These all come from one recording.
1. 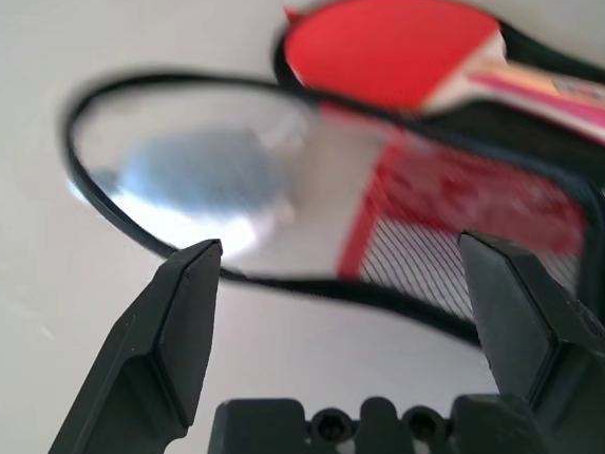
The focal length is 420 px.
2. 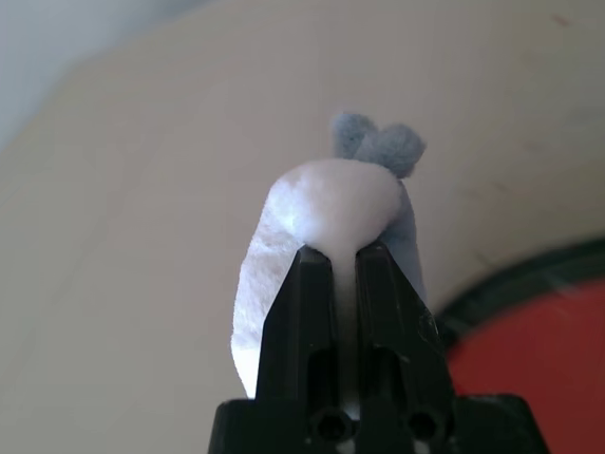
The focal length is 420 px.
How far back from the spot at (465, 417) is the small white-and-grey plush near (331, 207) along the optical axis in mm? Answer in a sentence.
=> I'd say 57 mm.
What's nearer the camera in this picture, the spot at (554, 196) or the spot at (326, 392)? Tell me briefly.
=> Closer: the spot at (326, 392)
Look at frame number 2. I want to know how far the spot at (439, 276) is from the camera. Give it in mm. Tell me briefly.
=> Estimated at 206 mm.
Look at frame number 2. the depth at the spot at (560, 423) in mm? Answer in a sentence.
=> Its depth is about 145 mm.
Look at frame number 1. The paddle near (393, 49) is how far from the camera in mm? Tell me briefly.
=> Estimated at 323 mm.
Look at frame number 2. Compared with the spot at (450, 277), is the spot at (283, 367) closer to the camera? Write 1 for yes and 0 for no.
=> 1
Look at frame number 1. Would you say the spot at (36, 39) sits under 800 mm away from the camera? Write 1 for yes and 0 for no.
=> 1
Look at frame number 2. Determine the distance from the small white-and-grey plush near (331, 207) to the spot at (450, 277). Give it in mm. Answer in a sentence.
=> The distance is about 110 mm.
